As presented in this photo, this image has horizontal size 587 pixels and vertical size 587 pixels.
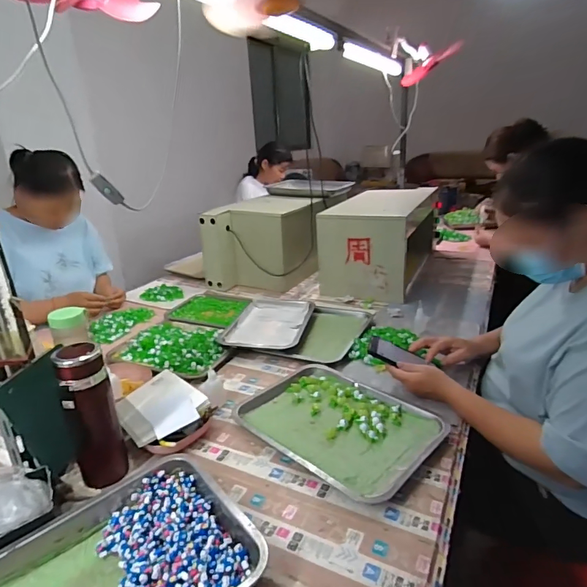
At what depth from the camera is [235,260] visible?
1.477 meters

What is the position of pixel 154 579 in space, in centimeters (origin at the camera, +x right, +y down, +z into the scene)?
(-16.8, 34.5, 50.3)

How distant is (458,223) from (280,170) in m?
0.936

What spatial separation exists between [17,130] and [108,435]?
1.529 m

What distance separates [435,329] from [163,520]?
0.796m

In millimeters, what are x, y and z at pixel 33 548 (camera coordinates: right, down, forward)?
(-347, 339, 555)

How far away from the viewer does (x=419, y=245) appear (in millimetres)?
1517

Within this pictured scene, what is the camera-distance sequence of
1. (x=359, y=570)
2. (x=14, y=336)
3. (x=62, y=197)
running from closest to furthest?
(x=359, y=570)
(x=14, y=336)
(x=62, y=197)

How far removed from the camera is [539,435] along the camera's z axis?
637 millimetres

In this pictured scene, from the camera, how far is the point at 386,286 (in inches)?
49.19

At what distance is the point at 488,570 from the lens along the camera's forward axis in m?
0.976

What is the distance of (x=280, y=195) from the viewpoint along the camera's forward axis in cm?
165.5

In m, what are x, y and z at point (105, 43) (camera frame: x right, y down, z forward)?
(-1.029, -1.364, 2.275)

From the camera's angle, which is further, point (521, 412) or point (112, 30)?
point (112, 30)

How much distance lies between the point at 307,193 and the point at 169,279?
604 millimetres

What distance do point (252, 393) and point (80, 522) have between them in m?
0.376

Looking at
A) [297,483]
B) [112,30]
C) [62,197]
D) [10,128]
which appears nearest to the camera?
[297,483]

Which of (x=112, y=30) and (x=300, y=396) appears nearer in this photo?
(x=300, y=396)

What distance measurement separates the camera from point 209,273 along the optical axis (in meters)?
1.476

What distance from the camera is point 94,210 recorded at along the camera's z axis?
227.8cm

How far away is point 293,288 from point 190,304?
1.205ft

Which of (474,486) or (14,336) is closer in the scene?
(14,336)

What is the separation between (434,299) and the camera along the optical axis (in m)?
1.258
